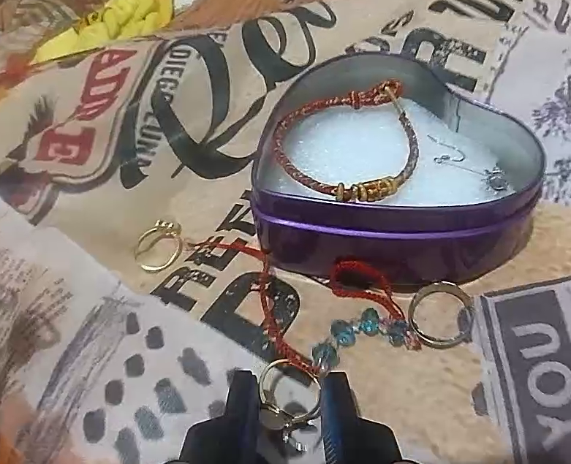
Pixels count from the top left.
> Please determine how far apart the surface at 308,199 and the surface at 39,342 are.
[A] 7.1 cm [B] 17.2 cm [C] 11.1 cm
C
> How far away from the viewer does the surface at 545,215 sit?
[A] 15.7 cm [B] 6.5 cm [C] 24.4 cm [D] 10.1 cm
A
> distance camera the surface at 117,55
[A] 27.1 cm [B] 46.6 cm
A
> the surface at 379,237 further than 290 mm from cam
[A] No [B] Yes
A
